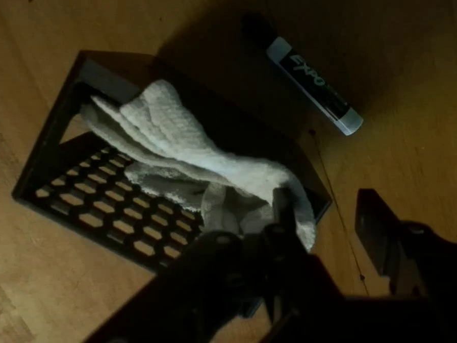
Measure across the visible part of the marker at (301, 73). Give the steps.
Physical size: about 12.1 cm
Edges: (244, 15), (357, 129)
Apparent size = sqrt((357 - 244)^2 + (129 - 15)^2) = 161 px
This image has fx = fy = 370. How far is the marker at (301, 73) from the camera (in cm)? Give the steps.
Depth = focal length * physical size / apparent size = 370 * 12.1 / 161 = 27.8 cm
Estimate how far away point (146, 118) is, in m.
0.17
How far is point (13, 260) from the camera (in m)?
0.33
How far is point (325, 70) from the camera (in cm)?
29.7
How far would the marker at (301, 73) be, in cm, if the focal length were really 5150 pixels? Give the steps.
Depth = focal length * physical size / apparent size = 5150 * 12.1 / 161 = 387.0 cm
